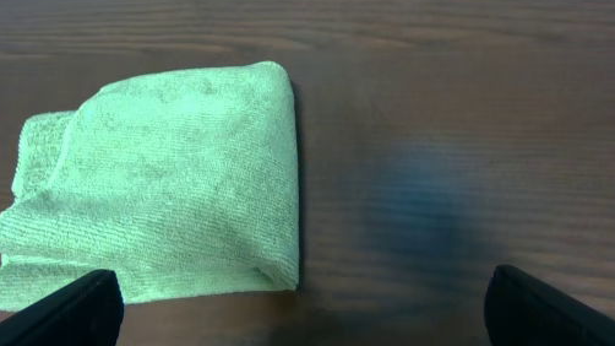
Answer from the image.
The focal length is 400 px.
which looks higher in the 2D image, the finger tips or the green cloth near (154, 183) the green cloth near (154, 183)
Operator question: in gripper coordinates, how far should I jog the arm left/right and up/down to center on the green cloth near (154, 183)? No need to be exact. left by 3 inches and down by 1 inch
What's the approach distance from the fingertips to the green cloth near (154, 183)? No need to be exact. roughly 4 inches
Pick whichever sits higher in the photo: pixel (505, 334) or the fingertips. the fingertips
